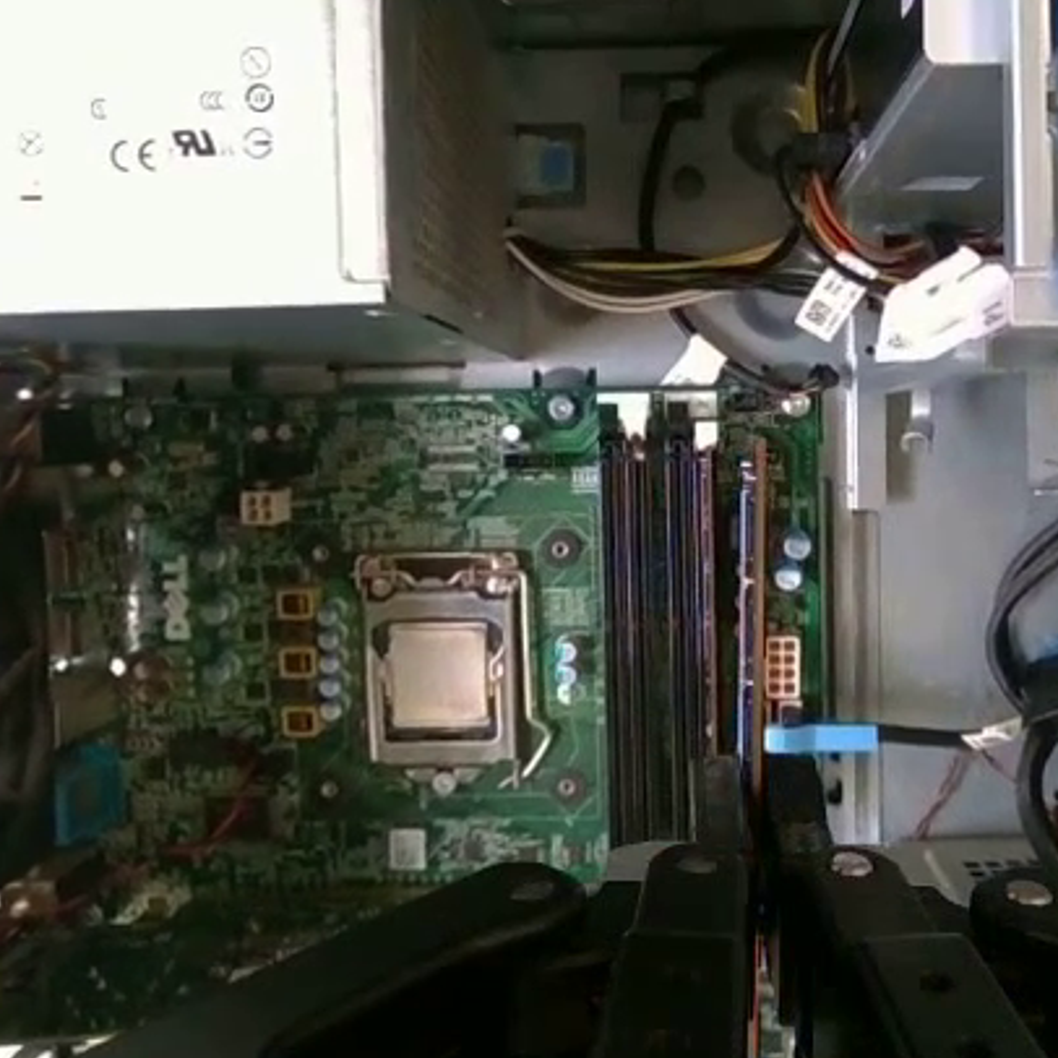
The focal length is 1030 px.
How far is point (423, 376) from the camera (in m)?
0.32
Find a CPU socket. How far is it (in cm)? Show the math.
Location: (446, 616)
Endpoints: (443, 552), (461, 776)
Span in the image = sqrt((461 - 443)^2 + (776 - 552)^2) = 225 px
Physical span: about 7.0 cm
Distance = focal length * physical span / span in the image = 1030 * 7.0 / 225 = 32.0 cm
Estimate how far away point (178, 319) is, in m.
0.19
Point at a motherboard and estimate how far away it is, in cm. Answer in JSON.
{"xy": [400, 642], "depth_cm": 31.7}
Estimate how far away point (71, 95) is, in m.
0.17
